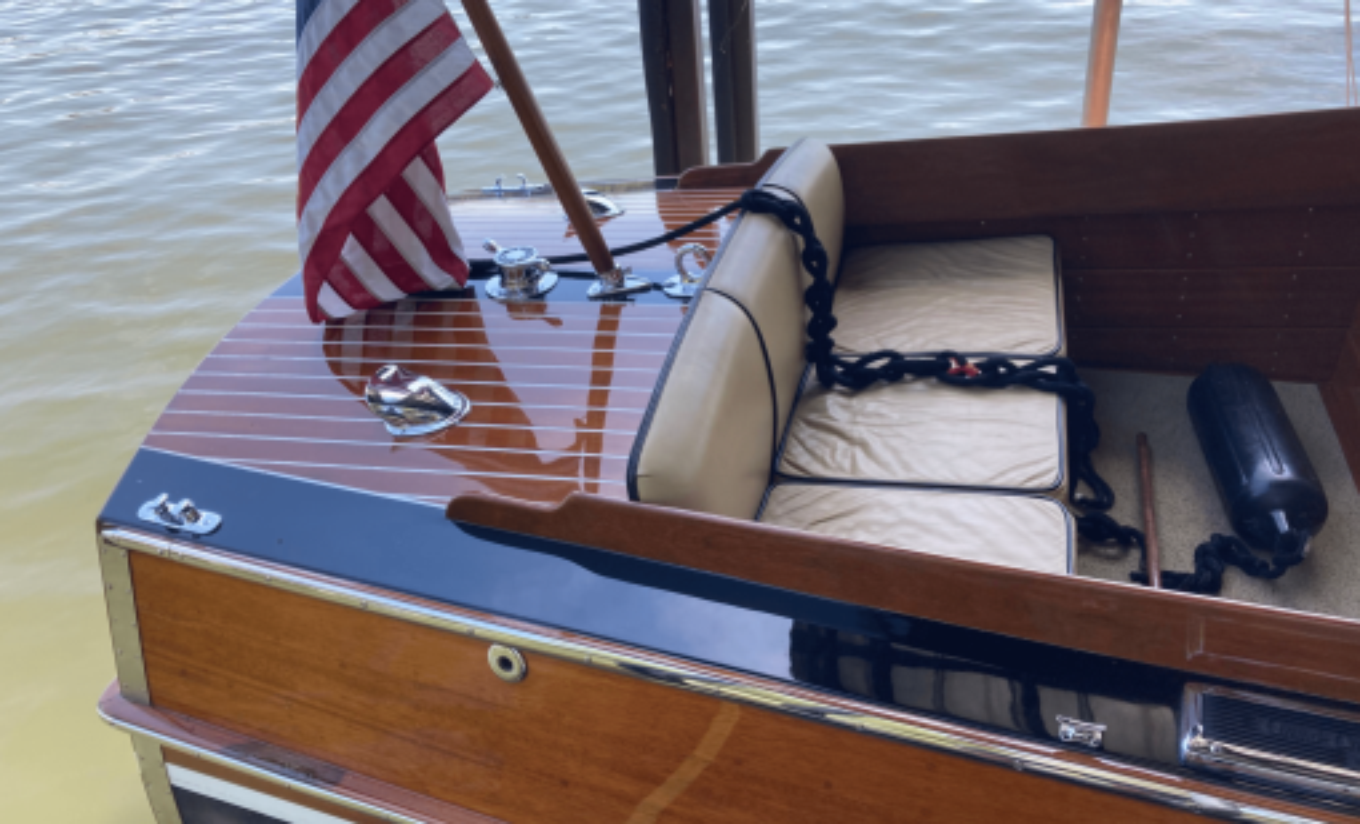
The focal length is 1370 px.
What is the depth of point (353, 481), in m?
2.276
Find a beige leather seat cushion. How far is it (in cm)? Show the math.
Position in the image: (932, 521)
Endpoints: (766, 502), (1070, 540)
Size in pixels = √((1070 − 766)² + (540 − 502)²) = 306 px
Physical size ≈ 51.9 cm
Depth = focal length × physical size ÷ size in pixels = 1370 × 51.9 ÷ 306 = 232.4 cm
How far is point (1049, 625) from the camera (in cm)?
179.7
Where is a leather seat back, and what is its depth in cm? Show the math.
Position in the image: (740, 356)
Endpoints: (681, 508), (820, 145)
Size in pixels = √((820 − 681)² + (508 − 145)²) = 389 px
Physical size ≈ 65.9 cm
Depth = focal length × physical size ÷ size in pixels = 1370 × 65.9 ÷ 389 = 232.1 cm
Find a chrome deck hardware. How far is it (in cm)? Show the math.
Position in the image: (414, 401)
Endpoints: (364, 390), (465, 414)
Size in pixels = √((465 − 364)² + (414 − 390)²) = 104 px
Physical size ≈ 18.2 cm
Depth = focal length × physical size ÷ size in pixels = 1370 × 18.2 ÷ 104 = 239.8 cm
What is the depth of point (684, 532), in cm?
196.3
